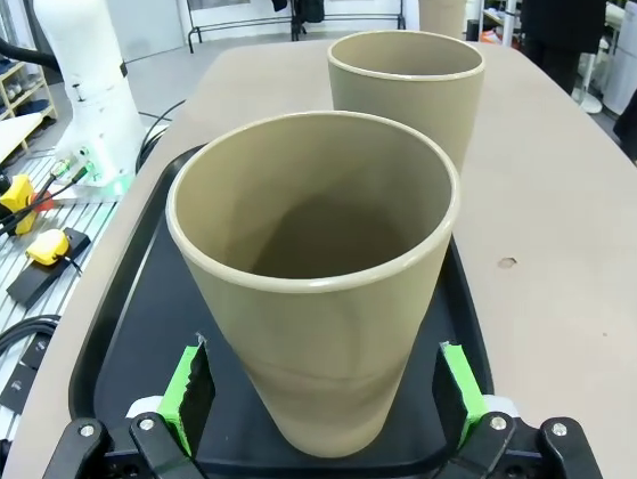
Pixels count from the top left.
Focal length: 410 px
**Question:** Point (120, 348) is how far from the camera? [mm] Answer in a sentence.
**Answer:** That's 262 mm.

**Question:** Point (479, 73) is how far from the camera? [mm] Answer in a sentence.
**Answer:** That's 180 mm.

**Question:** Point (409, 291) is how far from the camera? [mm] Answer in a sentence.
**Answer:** That's 100 mm.

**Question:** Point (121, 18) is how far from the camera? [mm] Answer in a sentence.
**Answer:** That's 3320 mm.

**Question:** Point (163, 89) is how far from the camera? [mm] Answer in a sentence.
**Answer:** That's 2847 mm.

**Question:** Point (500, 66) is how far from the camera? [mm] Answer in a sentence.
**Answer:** That's 622 mm.

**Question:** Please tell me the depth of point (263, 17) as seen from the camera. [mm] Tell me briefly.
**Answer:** 3444 mm, roughly.

